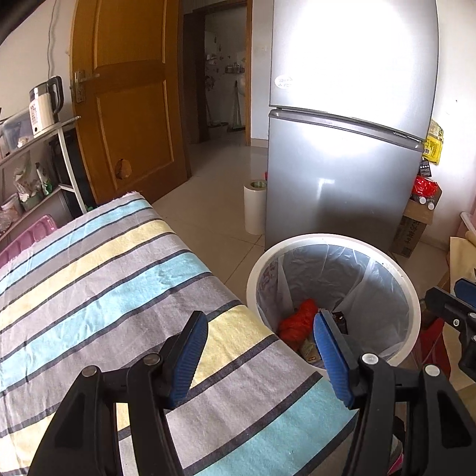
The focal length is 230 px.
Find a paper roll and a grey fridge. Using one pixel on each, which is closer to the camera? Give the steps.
Paper roll: at (256, 190), depth ≈ 96.7 cm
Grey fridge: at (353, 141), depth ≈ 54.0 cm
Compare the depths: 54.0 < 96.7
Closer: grey fridge
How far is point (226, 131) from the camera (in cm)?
295.3
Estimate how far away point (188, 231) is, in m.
1.153
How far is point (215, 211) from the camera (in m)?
1.311
